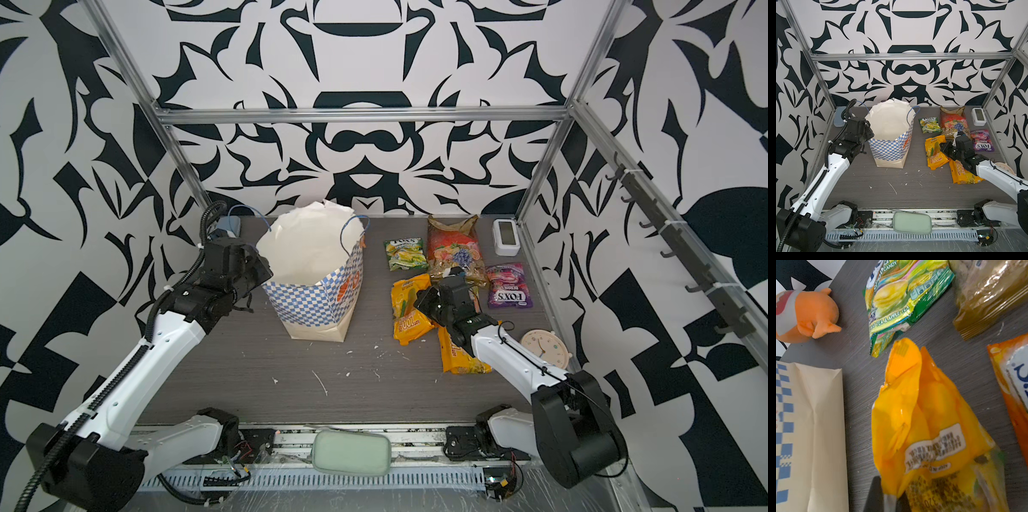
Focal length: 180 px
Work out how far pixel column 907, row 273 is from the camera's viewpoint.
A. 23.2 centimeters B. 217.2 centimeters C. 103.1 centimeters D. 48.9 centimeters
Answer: A.
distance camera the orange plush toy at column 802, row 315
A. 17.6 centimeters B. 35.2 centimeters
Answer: B.
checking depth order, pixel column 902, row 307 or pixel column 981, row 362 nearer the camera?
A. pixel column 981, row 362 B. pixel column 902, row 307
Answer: A.
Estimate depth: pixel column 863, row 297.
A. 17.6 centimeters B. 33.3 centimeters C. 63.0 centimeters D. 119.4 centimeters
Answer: B.
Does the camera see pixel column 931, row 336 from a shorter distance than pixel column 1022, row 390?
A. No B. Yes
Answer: A.
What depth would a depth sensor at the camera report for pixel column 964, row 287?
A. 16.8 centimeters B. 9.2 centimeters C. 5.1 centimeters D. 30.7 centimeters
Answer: A.
